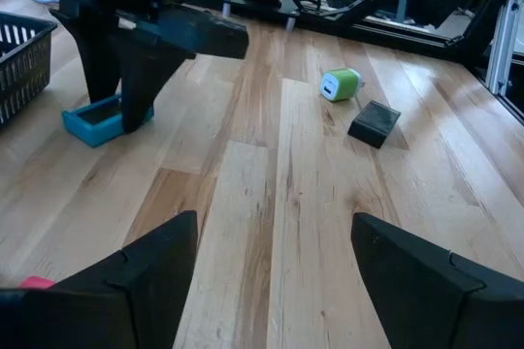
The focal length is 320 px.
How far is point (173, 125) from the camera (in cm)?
27.5
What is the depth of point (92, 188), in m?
0.209
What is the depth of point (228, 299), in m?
0.171
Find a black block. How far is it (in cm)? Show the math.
Pixel: (373, 125)
Edge pixels: (357, 115), (391, 131)
Span in the image = sqrt((391 - 357)^2 + (131 - 115)^2) = 38 px
True span ≈ 3.5 cm
Depth = focal length * true span / span in the image = 320 * 3.5 / 38 = 29.5 cm
